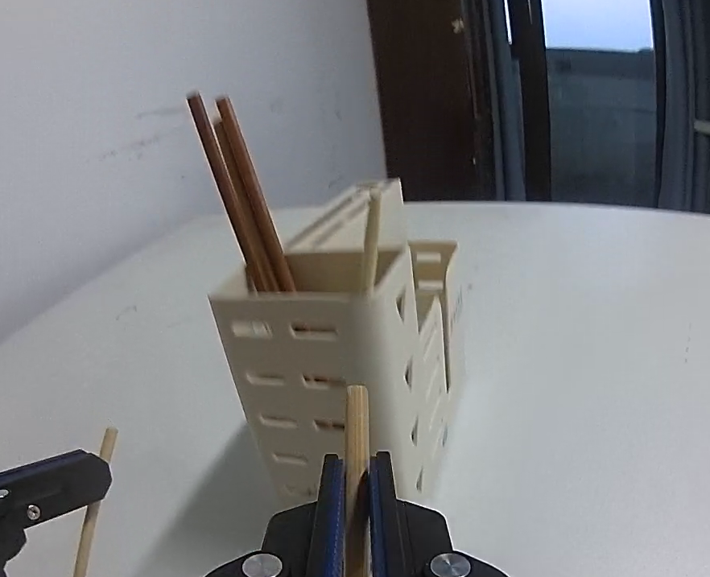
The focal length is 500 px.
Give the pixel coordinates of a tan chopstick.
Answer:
[356,553]

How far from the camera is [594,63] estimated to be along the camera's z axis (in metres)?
2.452

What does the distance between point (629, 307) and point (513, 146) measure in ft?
8.449

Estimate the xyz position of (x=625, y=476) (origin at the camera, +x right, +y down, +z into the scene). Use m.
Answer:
(0.165, 0.109, 0.252)

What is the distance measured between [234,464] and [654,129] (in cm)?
302.5

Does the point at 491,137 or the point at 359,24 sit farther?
the point at 491,137

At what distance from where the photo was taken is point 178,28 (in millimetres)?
986

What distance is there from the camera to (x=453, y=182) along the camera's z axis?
2.170m

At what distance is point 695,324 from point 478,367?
9.19 inches

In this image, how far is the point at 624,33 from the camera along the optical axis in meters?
2.284

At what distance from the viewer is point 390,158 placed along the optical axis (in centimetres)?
223.5

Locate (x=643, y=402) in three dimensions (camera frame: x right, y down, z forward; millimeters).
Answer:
(212, 78, 311)

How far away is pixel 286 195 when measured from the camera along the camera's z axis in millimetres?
1463

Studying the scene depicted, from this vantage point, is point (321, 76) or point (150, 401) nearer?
point (150, 401)

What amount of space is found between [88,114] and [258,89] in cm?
59.8

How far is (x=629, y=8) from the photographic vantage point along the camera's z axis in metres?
2.199

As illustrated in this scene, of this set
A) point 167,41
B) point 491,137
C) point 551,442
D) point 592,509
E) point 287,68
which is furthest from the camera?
point 491,137

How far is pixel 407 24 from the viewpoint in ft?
6.357
